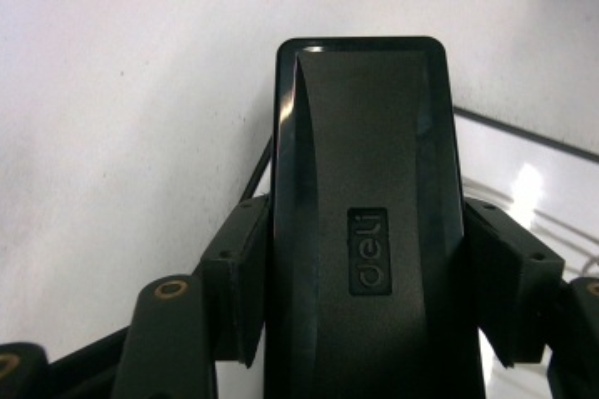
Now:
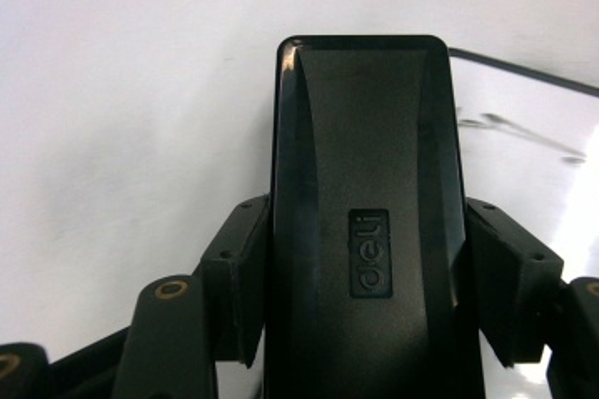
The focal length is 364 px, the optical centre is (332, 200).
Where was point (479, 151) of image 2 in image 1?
hidden
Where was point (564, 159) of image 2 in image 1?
hidden
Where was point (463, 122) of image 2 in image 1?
hidden
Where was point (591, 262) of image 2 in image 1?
hidden
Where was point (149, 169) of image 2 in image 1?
[31, 194]
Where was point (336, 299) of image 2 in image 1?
moved
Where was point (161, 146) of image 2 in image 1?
[46, 168]
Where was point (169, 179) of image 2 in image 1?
[53, 204]
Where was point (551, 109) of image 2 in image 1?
hidden
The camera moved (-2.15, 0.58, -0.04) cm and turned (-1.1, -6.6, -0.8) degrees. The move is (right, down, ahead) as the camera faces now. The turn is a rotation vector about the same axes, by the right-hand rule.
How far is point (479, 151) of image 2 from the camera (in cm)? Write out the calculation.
Match in image 1: hidden, so can't triangulate
Depth by eye ≈ 12.4 cm
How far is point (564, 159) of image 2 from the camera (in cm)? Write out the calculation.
Match in image 1: hidden, so can't triangulate
Depth by eye ≈ 12.0 cm
